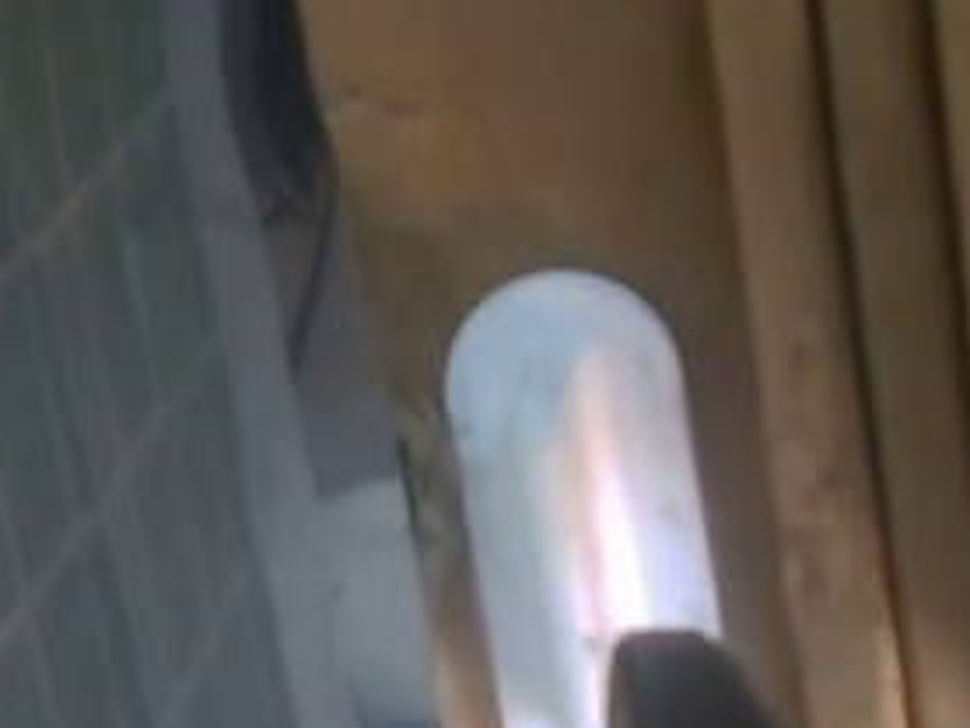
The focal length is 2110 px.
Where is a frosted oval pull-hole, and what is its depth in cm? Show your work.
Location: (565, 467)
Edges: (469, 558), (704, 520)
Apparent size = √((704 − 469)² + (558 − 520)²) = 238 px
Actual size ≈ 1.6 cm
Depth = focal length × actual size ÷ apparent size = 2110 × 1.6 ÷ 238 = 14.2 cm
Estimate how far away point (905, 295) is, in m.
0.134
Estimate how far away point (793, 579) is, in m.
0.143
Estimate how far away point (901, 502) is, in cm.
13.8
